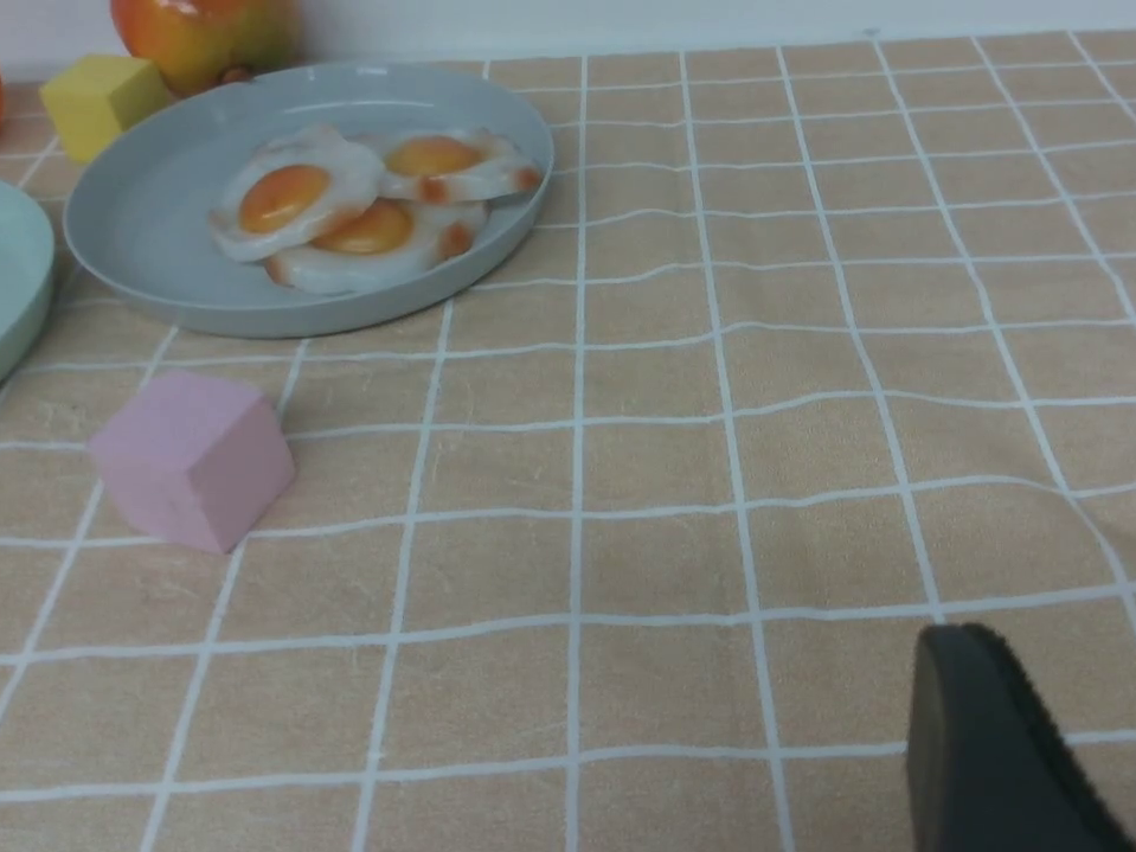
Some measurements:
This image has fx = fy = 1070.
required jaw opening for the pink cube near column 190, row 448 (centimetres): 5
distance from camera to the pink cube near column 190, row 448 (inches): 11
